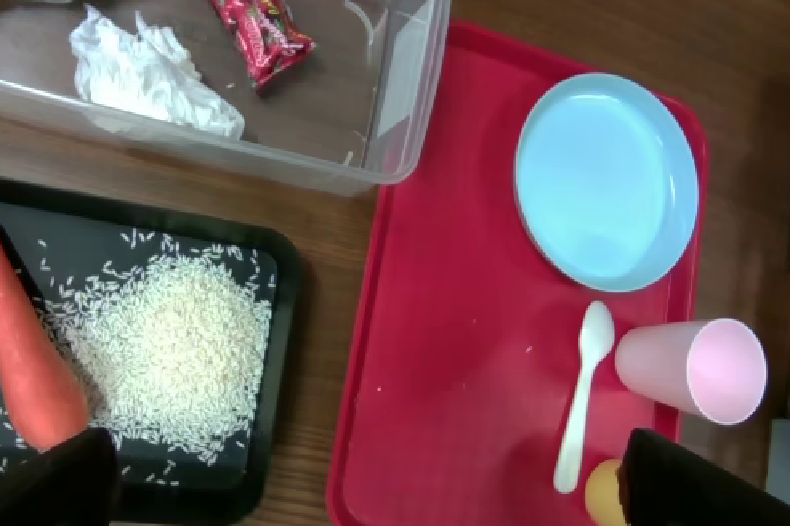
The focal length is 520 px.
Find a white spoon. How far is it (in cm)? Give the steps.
Pixel: (600, 327)
Opposite edges: (558, 490), (605, 305)
Apparent size = sqrt((605 - 558)**2 + (490 - 305)**2) = 191 px
True size ~ 15.7 cm
Depth = focal length * true size / apparent size = 520 * 15.7 / 191 = 42.7 cm
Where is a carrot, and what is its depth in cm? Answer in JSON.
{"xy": [44, 396], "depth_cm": 29.3}
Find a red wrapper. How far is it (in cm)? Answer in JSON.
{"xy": [250, 5], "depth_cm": 35.0}
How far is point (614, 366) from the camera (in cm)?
44.3
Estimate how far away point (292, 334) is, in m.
0.372
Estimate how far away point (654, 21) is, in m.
0.488
